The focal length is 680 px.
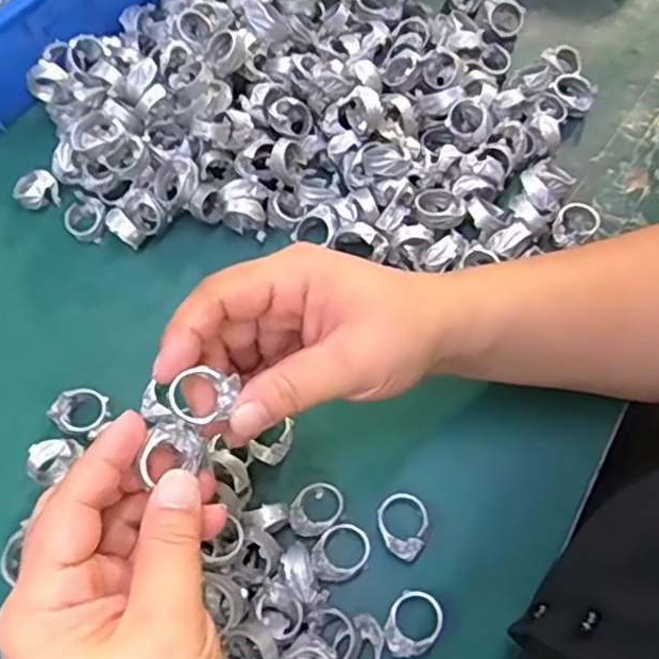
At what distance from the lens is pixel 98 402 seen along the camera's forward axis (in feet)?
1.189

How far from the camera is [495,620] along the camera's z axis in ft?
1.064

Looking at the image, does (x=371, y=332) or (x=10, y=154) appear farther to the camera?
(x=10, y=154)

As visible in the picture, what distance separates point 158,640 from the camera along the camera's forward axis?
207 mm

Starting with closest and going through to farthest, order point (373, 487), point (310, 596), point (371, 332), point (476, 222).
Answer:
point (371, 332)
point (310, 596)
point (373, 487)
point (476, 222)

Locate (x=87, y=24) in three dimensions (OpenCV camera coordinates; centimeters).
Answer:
(-15.9, -20.0, 44.6)

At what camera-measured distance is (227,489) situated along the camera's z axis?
0.320 m

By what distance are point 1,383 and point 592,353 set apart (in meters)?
0.315

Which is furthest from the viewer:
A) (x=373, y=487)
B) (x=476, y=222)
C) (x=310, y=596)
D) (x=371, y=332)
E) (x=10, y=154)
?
(x=10, y=154)

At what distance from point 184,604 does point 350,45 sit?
35.4 centimetres

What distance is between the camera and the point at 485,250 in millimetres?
382

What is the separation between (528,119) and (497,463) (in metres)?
0.223

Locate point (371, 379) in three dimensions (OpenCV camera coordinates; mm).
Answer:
(17, 20, 266)

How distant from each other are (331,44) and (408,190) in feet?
0.406

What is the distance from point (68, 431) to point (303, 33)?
0.930 ft

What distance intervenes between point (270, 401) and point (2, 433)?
0.189 m

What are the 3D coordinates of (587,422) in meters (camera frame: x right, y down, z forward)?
(0.135, 0.049, 0.353)

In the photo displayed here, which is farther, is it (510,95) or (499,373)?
(510,95)

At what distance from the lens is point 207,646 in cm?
21.5

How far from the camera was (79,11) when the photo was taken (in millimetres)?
438

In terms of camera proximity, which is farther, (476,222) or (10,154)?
(10,154)

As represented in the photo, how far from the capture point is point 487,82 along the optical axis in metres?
0.425

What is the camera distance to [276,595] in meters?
0.307
